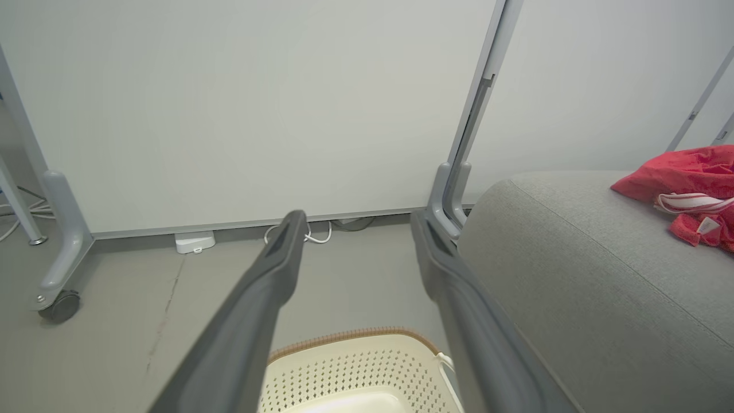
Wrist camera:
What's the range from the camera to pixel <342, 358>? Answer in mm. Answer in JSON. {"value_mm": 443}
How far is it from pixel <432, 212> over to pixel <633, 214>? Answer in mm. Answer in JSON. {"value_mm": 524}
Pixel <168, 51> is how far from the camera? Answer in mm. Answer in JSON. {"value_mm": 501}
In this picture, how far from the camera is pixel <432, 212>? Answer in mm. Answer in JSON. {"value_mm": 919}
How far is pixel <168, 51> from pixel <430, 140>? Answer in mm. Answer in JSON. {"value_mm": 631}
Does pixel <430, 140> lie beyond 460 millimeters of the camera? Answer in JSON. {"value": true}
